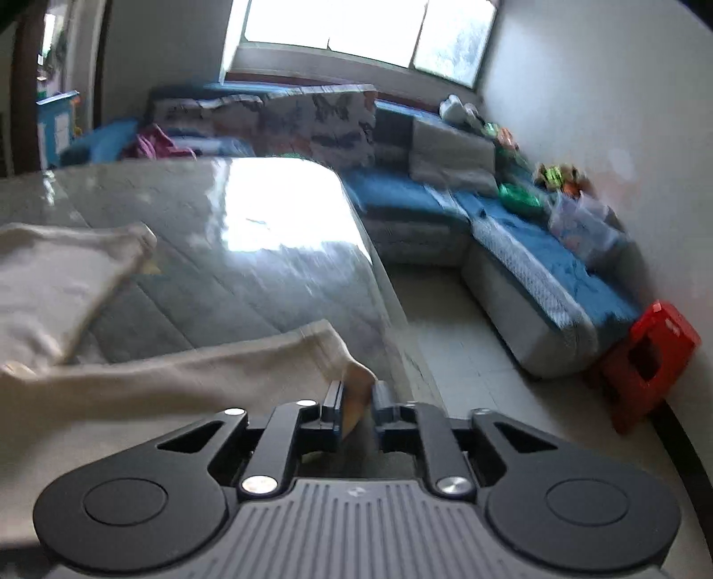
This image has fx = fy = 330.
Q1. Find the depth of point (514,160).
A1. Depth: 1955 millimeters.

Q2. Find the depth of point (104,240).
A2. Depth: 262 millimeters.

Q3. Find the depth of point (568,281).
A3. Depth: 1183 millimeters.

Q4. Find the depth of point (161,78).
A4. Depth: 1309 millimeters.

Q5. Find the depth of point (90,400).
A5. Depth: 148 millimeters.

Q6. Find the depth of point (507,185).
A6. Depth: 1936 millimeters.

